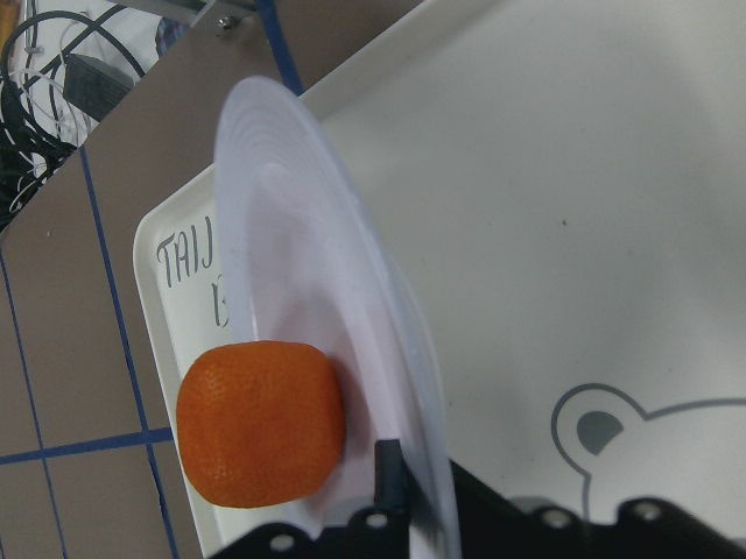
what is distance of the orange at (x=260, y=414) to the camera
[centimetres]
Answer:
19.1 cm
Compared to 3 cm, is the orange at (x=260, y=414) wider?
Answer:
yep
